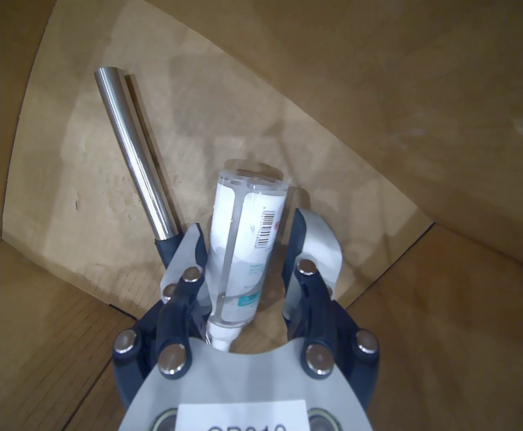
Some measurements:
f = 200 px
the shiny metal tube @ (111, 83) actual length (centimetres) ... 11
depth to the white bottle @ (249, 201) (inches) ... 4
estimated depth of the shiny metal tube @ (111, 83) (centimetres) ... 10
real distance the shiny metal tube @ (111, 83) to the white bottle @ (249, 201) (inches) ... 4
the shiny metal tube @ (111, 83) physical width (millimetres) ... 15
